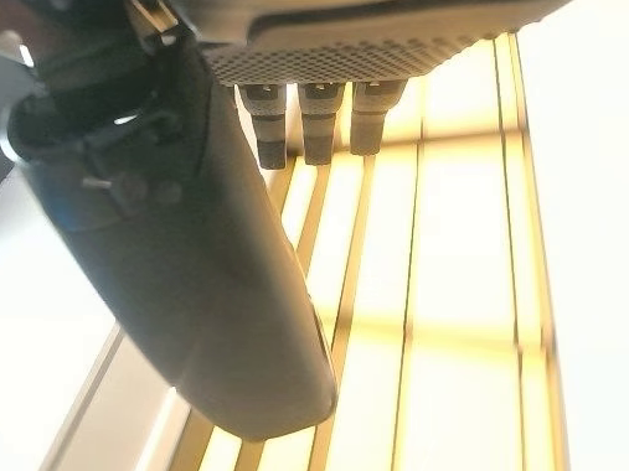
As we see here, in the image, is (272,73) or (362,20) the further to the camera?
(272,73)

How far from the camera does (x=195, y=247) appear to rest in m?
0.058

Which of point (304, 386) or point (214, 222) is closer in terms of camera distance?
point (214, 222)

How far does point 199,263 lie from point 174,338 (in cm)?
1.8

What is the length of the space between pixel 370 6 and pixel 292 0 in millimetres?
11

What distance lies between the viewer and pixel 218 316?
0.068 m

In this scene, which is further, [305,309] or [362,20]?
[305,309]

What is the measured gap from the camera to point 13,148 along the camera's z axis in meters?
0.045

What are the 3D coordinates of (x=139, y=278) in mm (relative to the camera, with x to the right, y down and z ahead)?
(-28, 7, 58)

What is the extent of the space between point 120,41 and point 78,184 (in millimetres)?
19

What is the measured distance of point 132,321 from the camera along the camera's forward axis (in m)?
0.064

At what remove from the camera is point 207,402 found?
0.083 meters

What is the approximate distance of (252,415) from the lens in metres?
0.090

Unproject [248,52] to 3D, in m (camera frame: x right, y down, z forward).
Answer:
(-0.011, -0.030, 0.061)

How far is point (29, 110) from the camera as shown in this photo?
46 millimetres

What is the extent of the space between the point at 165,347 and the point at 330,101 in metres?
0.106

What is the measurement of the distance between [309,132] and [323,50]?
100 mm

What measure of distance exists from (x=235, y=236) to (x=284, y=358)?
0.036 m

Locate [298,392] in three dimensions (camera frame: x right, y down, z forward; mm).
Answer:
(-4, 37, 91)

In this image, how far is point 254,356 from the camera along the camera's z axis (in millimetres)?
79

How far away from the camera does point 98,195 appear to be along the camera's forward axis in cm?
4.8
